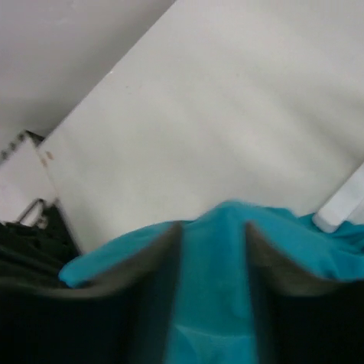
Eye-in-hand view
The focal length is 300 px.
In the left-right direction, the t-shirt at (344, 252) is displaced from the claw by 14.2 centimeters right.
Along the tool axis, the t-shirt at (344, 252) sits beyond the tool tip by 7.8 centimeters.
